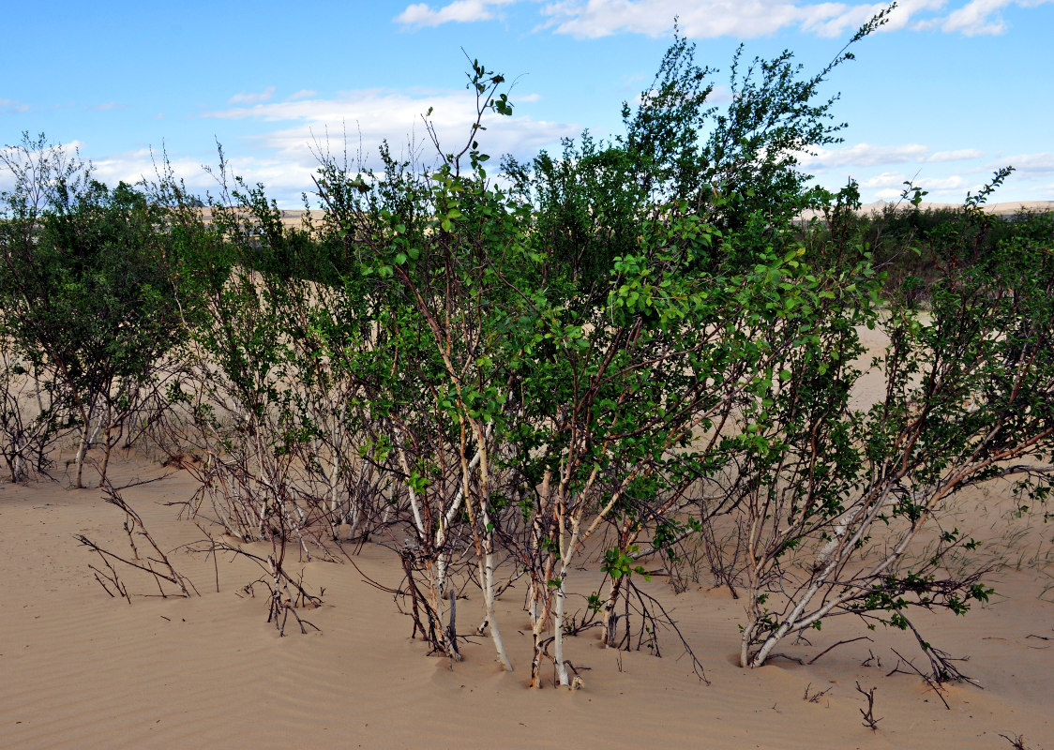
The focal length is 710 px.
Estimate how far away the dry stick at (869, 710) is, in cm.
413.3
